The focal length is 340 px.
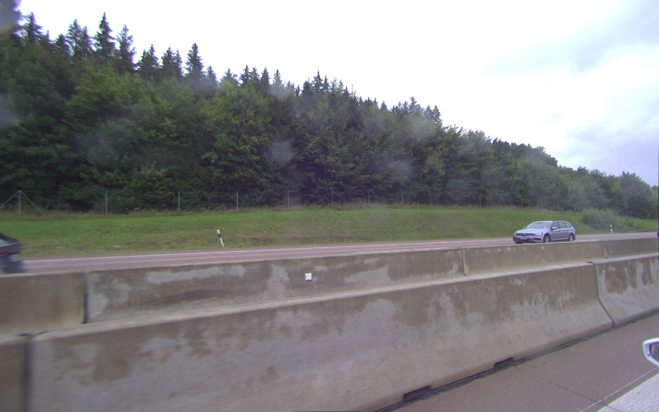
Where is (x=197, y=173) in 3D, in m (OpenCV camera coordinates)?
(-12.94, -3.21, 32.47)

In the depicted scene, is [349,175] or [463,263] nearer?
[463,263]

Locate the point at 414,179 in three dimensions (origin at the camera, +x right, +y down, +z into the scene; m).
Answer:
(10.51, -3.56, 43.20)

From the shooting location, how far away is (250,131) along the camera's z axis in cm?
3347

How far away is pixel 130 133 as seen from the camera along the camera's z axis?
2909 cm

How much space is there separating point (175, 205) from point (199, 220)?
691 centimetres

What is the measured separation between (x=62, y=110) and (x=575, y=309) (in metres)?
34.4

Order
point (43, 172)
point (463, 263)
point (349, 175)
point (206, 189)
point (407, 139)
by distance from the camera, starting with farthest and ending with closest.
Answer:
point (407, 139) > point (349, 175) > point (206, 189) > point (43, 172) > point (463, 263)

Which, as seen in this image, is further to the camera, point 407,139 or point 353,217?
point 407,139

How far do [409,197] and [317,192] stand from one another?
1340 centimetres

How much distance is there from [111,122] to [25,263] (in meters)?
26.7

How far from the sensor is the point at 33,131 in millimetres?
25468

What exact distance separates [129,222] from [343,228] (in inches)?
644

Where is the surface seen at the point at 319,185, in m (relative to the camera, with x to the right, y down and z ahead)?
(-1.39, -2.41, 36.90)

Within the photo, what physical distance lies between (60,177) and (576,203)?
269ft

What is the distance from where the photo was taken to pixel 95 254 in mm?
5273

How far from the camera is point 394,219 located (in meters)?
34.7

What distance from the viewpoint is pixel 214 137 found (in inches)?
1354

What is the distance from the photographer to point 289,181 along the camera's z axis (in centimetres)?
3700

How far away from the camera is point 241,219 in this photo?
89.1 ft

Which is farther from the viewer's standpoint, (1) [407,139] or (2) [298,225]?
(1) [407,139]

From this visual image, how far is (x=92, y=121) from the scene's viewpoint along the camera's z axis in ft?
91.5

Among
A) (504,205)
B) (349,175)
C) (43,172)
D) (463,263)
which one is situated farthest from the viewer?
(504,205)
